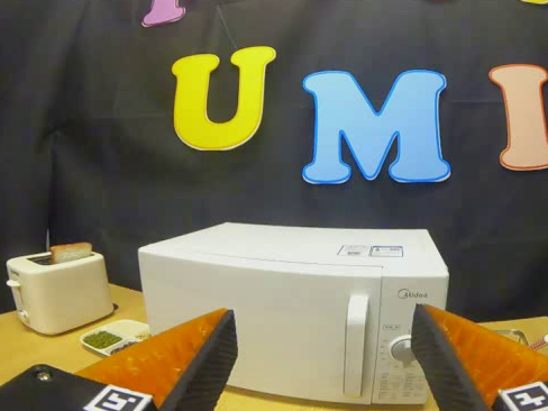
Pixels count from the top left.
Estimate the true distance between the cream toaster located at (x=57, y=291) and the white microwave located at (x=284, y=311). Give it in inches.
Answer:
I get 19.3 in.
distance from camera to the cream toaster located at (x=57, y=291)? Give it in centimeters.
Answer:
Around 62.1 cm.
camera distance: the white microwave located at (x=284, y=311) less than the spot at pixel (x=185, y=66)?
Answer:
Yes.
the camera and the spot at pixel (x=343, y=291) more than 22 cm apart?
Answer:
Yes.
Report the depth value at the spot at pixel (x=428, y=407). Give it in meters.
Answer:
That's 0.378 m.
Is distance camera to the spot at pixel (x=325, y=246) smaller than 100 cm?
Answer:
Yes.
